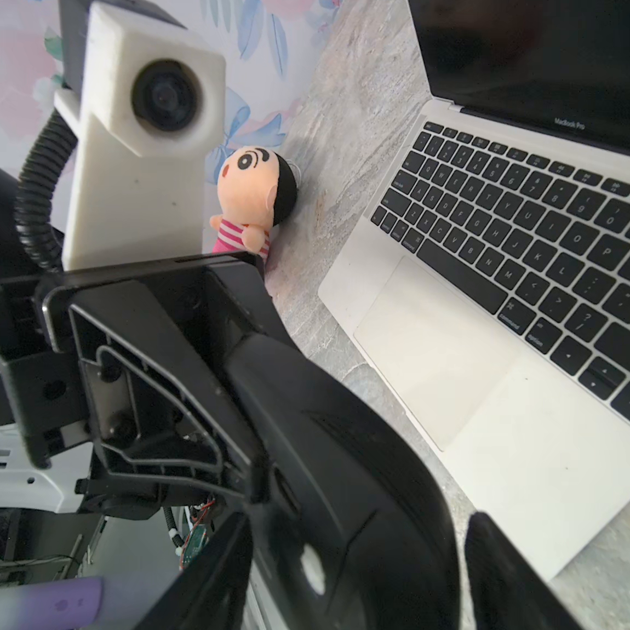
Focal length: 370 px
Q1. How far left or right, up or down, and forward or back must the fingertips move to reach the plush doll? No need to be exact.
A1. Left by 0.14m, up by 0.03m and forward by 0.43m

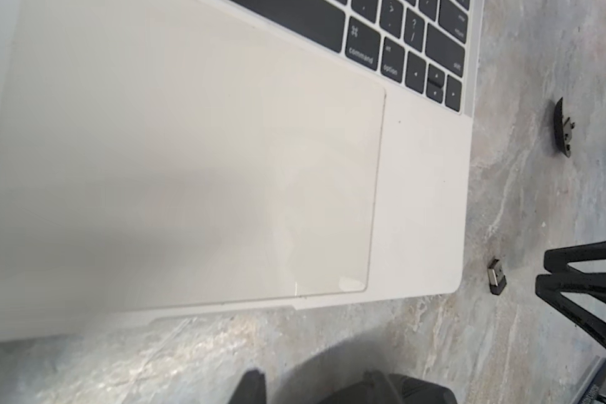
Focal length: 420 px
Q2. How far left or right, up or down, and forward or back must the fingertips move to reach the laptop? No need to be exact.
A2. Left by 0.06m, up by 0.07m and forward by 0.05m

